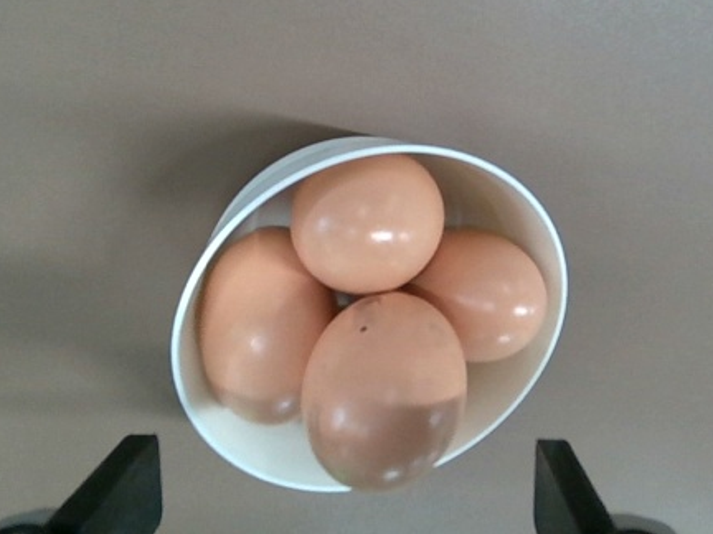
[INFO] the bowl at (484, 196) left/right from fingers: 39mm to the right
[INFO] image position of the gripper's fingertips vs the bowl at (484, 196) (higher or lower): lower
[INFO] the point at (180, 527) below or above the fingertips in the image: below
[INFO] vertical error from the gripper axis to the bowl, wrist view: 63mm up
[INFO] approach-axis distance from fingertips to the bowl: 42mm
